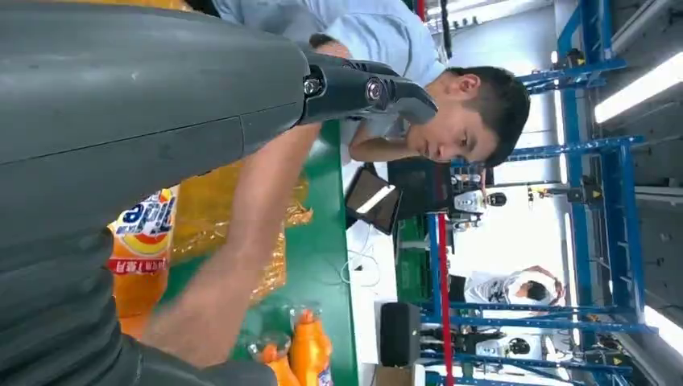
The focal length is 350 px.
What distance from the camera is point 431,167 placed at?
1.843 metres

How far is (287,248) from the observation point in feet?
2.100
